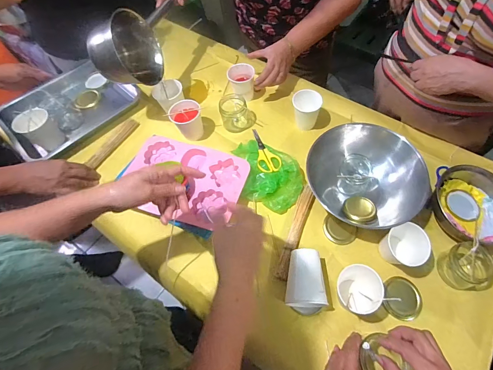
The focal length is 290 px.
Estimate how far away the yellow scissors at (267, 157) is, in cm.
70.9
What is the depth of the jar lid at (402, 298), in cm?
53.1
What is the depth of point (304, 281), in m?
0.495
